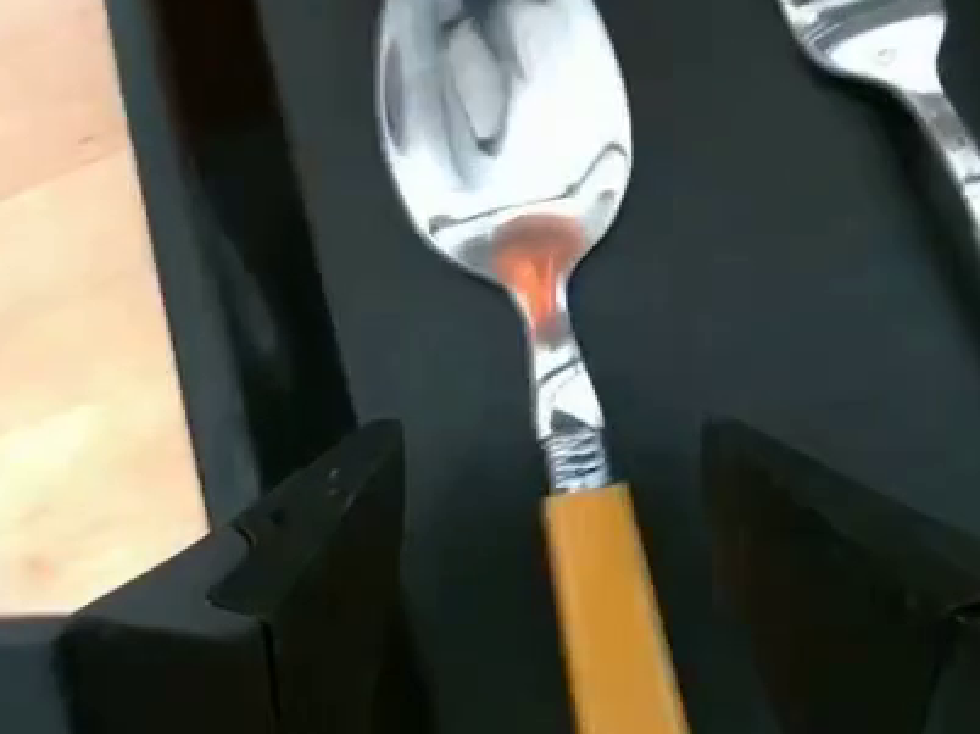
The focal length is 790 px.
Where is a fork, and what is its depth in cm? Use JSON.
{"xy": [859, 1], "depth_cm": 14.3}
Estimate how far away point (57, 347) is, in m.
0.158
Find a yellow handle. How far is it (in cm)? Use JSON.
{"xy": [632, 727], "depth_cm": 12.2}
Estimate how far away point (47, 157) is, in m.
0.167
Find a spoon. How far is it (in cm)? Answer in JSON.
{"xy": [503, 106], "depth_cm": 14.7}
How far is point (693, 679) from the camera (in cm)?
12.8
